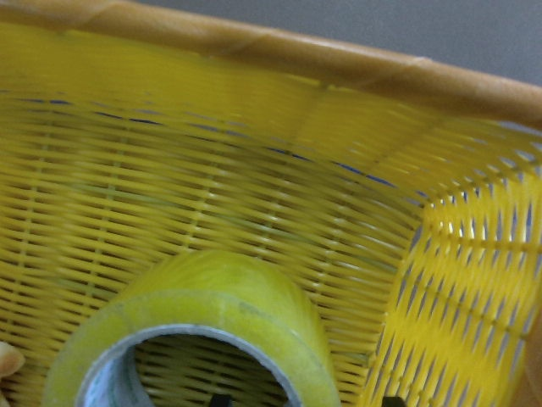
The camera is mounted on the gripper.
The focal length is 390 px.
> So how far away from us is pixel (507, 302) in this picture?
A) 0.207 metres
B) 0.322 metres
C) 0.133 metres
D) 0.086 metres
C) 0.133 metres
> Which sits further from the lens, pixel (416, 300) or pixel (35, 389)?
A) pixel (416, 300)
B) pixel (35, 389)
B) pixel (35, 389)
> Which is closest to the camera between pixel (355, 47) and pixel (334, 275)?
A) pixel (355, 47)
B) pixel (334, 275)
A) pixel (355, 47)
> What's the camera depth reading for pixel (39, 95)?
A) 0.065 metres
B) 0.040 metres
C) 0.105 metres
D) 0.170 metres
D) 0.170 metres
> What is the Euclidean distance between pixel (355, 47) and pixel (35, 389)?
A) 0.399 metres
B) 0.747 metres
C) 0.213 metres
C) 0.213 metres
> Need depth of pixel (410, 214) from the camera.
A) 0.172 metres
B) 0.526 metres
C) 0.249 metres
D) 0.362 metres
A) 0.172 metres
